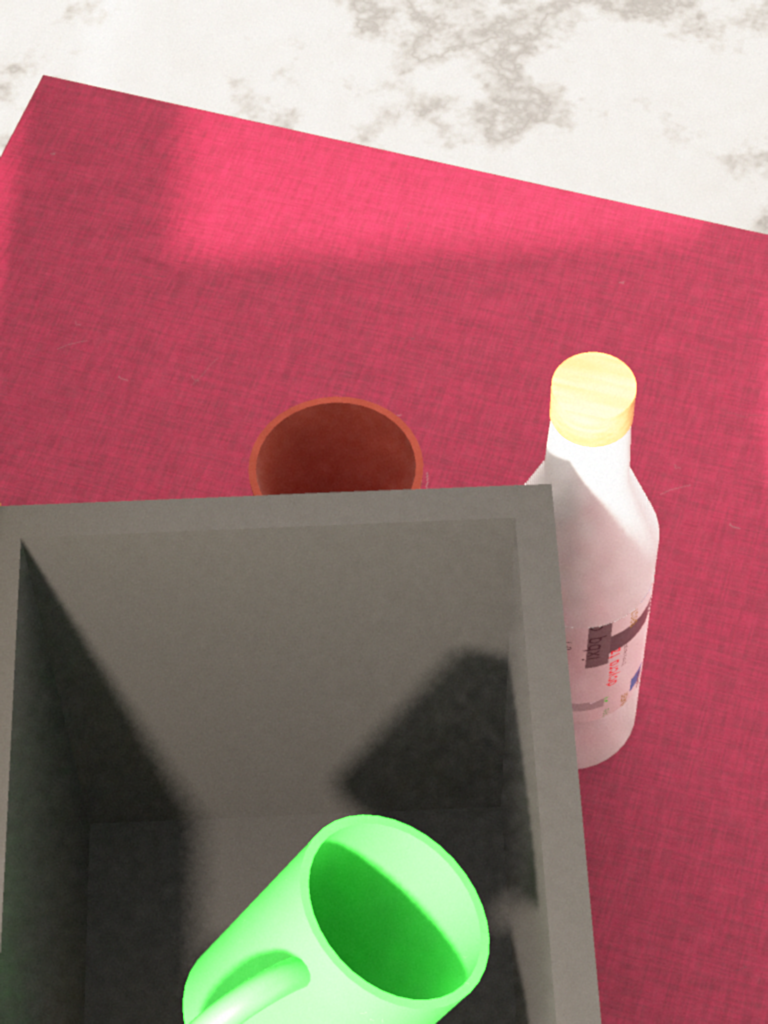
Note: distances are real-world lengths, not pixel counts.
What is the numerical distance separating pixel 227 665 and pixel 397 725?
0.082 meters

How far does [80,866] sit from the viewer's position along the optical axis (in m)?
1.027

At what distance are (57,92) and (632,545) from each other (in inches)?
19.22

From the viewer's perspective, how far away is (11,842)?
83.5 centimetres

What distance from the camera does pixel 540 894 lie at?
2.739ft

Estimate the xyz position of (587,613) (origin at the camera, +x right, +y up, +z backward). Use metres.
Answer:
(0.078, -0.039, -0.978)

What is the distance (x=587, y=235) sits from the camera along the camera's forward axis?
1.247 metres

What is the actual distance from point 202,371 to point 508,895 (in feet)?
1.014

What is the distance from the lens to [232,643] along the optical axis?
0.952 meters

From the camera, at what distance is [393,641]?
955 mm

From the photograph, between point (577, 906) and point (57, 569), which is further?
point (57, 569)

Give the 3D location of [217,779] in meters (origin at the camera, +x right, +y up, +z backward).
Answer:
(-0.068, -0.109, -1.039)

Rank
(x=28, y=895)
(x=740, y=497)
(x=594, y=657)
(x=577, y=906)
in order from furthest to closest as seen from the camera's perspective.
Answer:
(x=740, y=497)
(x=594, y=657)
(x=28, y=895)
(x=577, y=906)

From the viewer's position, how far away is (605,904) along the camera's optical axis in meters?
1.046

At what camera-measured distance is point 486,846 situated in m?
1.059

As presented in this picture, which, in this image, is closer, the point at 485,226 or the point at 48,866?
the point at 48,866

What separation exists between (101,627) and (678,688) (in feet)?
0.938
